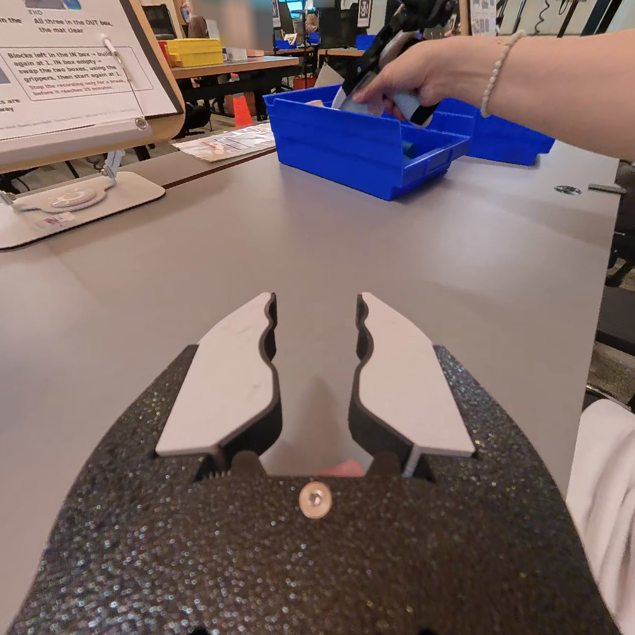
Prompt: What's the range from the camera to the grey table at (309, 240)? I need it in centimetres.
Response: approx. 33.3 centimeters

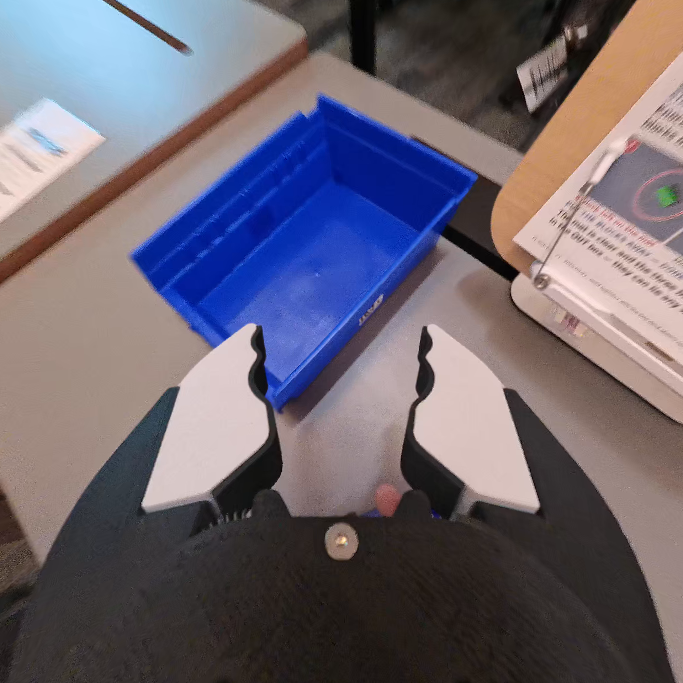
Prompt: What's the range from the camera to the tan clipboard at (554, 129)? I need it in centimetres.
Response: approx. 20.3 centimeters

